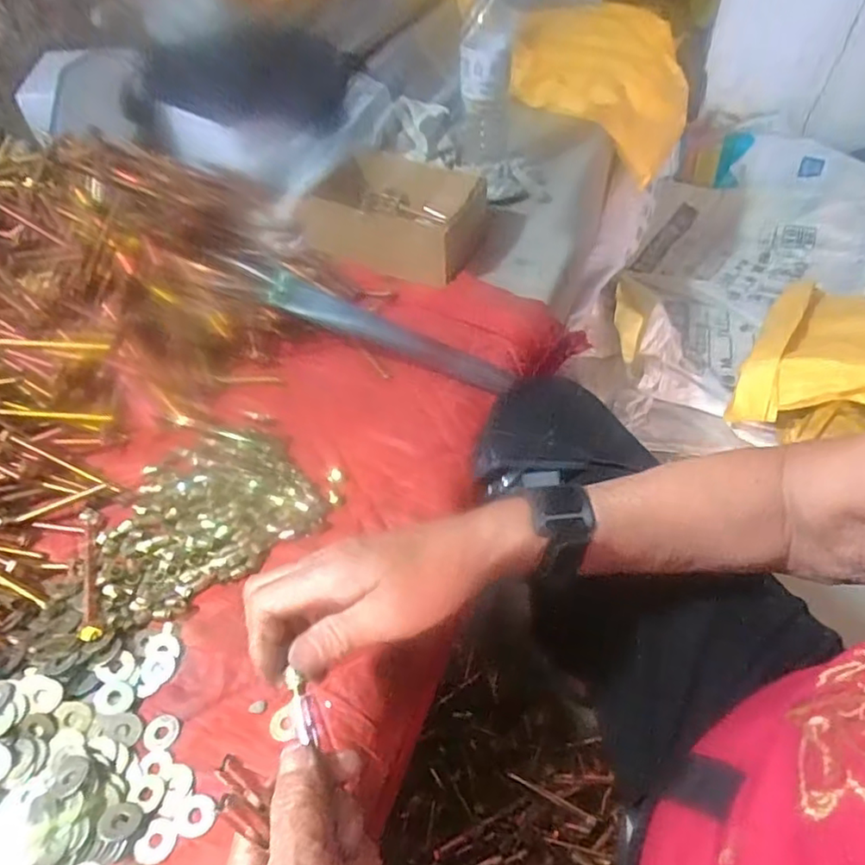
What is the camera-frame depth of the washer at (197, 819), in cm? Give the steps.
Edges: (194, 794), (194, 838)
True span across the line of sight ~ 2.6 cm
Span in the image = 838 - 794 = 44 px
Focal length ~ 600 px
Depth = focal length * true span / span in the image = 600 * 2.6 / 44 = 35.5 cm
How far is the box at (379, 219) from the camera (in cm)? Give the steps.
Edges: (301, 200), (480, 243)
True span across the line of sight ~ 21.9 cm
Span in the image = sqrt((480 - 301)**2 + (243 - 200)**2) = 184 px
Depth = focal length * true span / span in the image = 600 * 21.9 / 184 = 71.4 cm
